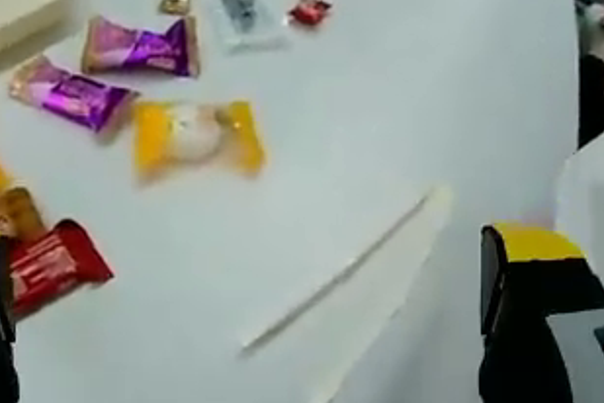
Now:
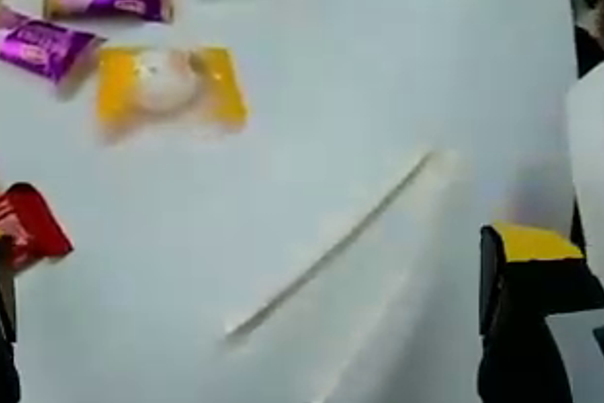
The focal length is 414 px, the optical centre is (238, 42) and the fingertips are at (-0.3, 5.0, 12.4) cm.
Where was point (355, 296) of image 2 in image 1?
[358, 314]
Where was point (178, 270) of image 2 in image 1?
[202, 294]
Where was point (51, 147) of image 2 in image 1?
[93, 189]
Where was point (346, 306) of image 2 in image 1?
[350, 322]
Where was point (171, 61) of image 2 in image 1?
[199, 116]
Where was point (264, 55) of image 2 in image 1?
[283, 105]
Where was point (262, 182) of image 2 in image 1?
[278, 220]
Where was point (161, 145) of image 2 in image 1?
[191, 188]
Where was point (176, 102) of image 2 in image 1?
[204, 152]
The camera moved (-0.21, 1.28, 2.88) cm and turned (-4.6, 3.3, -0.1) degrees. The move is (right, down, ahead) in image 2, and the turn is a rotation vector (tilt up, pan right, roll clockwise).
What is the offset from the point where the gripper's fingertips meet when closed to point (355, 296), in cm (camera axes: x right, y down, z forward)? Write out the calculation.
Same point in image 1: (358, 314)
Lens distortion: too large to triangulate
Estimated depth ≈ 13.9 cm
Right of the camera ≈ 4.7 cm
Down from the camera ≈ 10.2 cm
Offset = (right, down, depth) - fingertips = (4.7, 10.2, 13.9) - (-0.3, 5.0, 12.4) = (5.0, 5.2, 1.5) cm
Between the fingers? no
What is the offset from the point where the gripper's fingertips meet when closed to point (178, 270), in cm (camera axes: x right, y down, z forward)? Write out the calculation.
Same point in image 1: (202, 294)
Lens distortion: too large to triangulate
Estimated depth ≈ 14.2 cm
Right of the camera ≈ -2.3 cm
Down from the camera ≈ 8.9 cm
Offset = (right, down, depth) - fingertips = (-2.3, 8.9, 14.2) - (-0.3, 5.0, 12.4) = (-2.0, 3.9, 1.8) cm
Between the fingers? no
